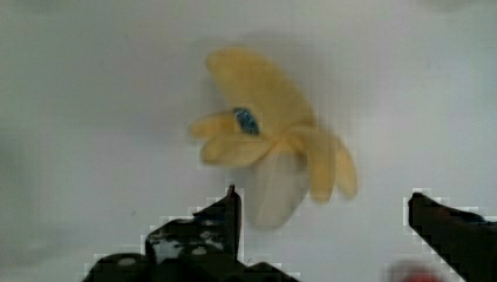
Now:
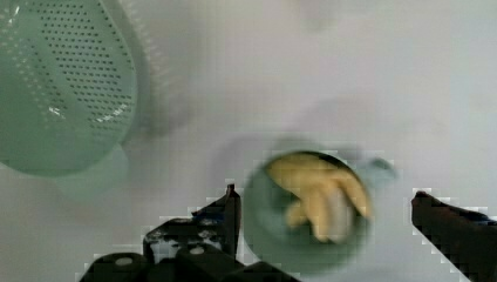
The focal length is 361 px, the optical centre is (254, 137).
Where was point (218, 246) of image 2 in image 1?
on the gripper
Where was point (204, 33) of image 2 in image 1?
out of view
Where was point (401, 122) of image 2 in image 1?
out of view
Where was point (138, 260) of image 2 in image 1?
on the gripper
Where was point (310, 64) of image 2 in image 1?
out of view
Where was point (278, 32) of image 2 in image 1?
out of view
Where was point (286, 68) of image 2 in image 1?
out of view
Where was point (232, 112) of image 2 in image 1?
out of view
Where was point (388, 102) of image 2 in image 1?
out of view
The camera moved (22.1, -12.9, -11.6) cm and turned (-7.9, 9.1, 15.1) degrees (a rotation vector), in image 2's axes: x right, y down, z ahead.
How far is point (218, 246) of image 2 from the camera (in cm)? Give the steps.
In image 1: it moves with the camera, so can't triangulate
Depth ≈ 10.9 cm
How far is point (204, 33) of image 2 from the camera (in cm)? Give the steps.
In image 1: out of view, so can't triangulate
Depth ≈ 38.1 cm
